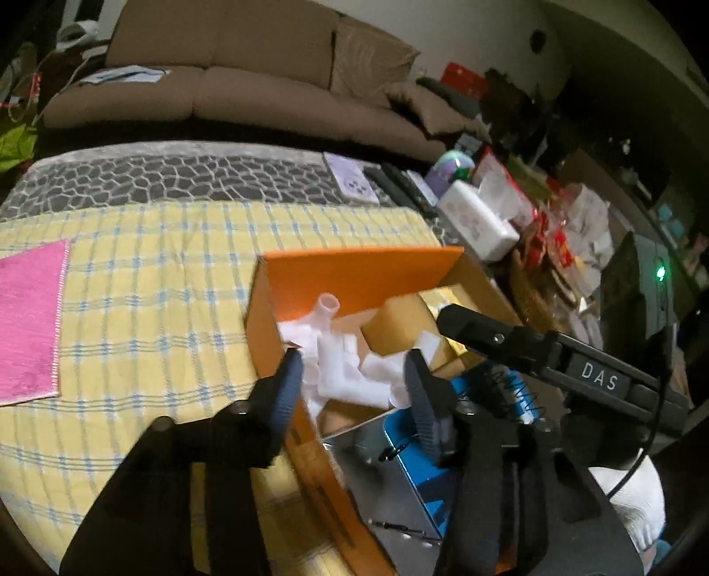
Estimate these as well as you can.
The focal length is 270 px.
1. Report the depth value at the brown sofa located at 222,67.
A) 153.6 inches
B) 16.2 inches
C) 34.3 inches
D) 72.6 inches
C
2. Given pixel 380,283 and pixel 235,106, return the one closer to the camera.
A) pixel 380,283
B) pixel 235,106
A
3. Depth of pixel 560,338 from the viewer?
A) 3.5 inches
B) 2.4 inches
A
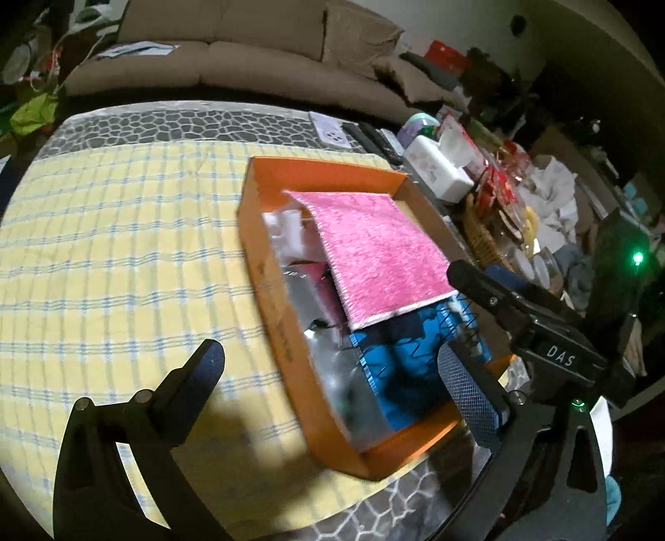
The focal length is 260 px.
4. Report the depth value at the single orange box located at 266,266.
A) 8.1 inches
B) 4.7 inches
A
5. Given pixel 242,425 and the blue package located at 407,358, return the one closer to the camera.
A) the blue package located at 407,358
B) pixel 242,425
B
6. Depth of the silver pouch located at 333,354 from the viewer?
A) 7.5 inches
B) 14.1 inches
A
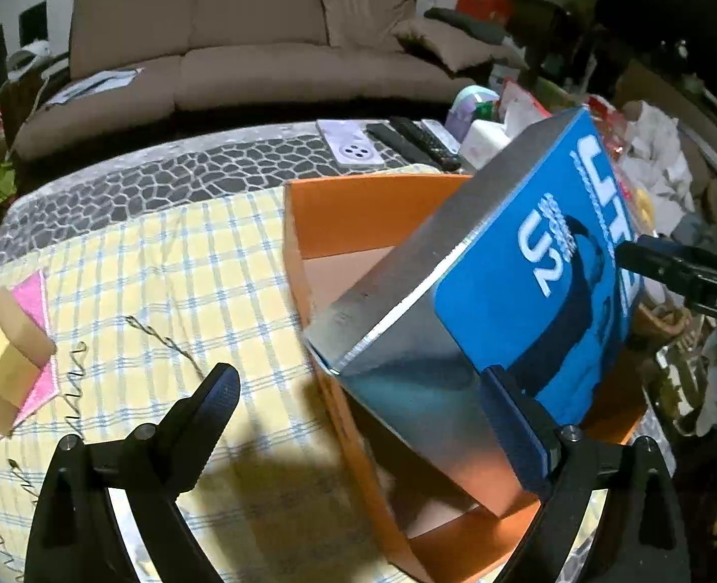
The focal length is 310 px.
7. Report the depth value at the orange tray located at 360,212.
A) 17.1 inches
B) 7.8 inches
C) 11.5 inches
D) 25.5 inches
C
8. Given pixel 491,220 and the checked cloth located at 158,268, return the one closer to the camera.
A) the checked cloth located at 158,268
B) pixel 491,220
B
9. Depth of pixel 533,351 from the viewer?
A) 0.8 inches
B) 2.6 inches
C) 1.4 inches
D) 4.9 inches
D
